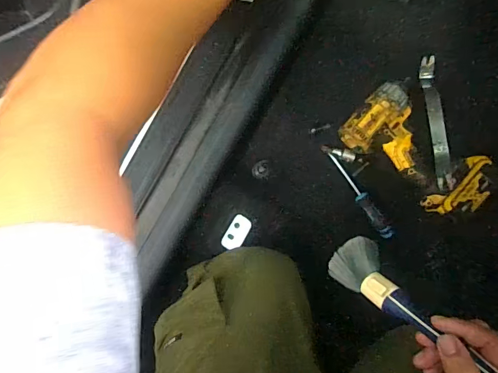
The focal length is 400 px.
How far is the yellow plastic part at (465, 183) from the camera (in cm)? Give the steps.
Edges: (429, 212), (486, 156)
Real size ≈ 12.8 cm
Size in the image = √((486 - 429)² + (212 - 156)²) = 80 px
Distance from the camera = focal length × real size / size in the image = 400 × 12.8 / 80 = 64.0 cm
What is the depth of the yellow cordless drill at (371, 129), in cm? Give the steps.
Edges: (399, 83), (399, 171)
Real size ≈ 14.6 cm
Size in the image = 171 - 83 = 88 px
Distance from the camera = focal length × real size / size in the image = 400 × 14.6 / 88 = 66.4 cm
